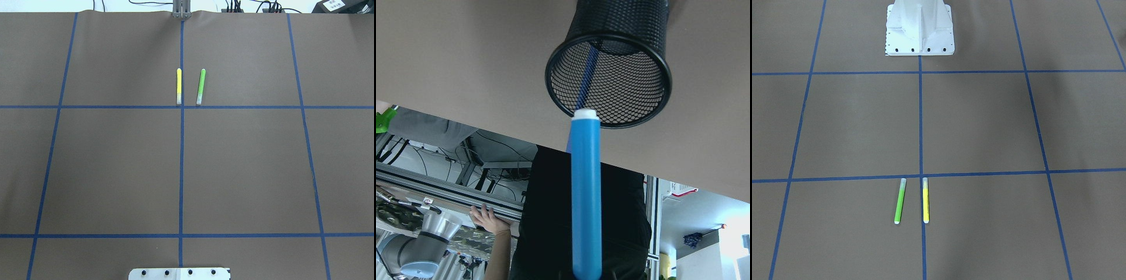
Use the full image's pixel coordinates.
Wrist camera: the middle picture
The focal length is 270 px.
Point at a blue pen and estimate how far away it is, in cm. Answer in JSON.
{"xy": [586, 198], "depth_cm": 12.1}
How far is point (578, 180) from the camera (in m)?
0.123
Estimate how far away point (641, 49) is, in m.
0.164
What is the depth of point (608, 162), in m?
0.459
